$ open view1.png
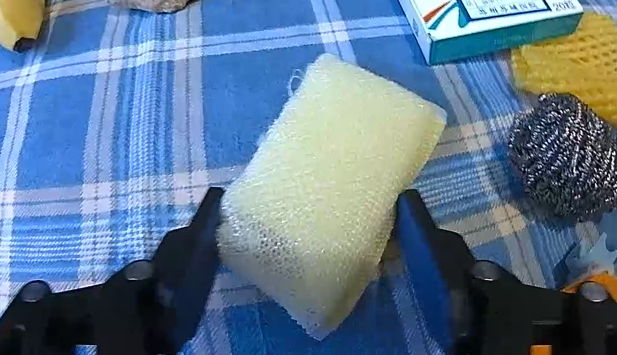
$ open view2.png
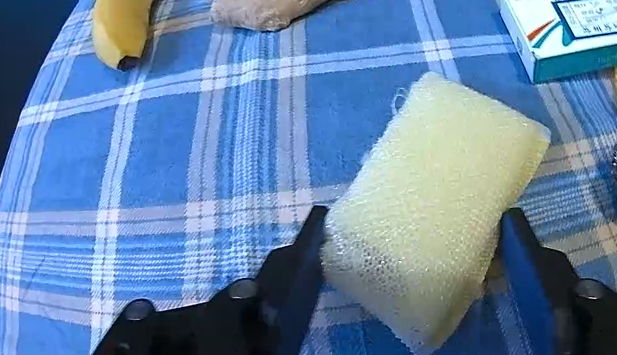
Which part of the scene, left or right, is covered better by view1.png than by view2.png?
right
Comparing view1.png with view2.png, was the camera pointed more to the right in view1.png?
yes
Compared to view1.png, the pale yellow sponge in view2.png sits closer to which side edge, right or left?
right
